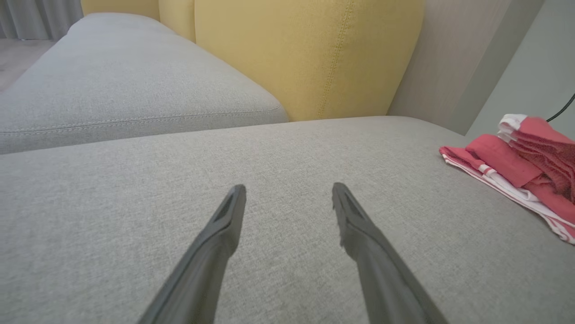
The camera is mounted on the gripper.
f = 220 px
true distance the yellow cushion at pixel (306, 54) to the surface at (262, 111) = 176 millimetres
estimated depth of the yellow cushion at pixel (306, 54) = 522 millimetres
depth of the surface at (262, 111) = 503 millimetres
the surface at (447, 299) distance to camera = 134 millimetres
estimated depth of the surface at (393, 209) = 194 millimetres
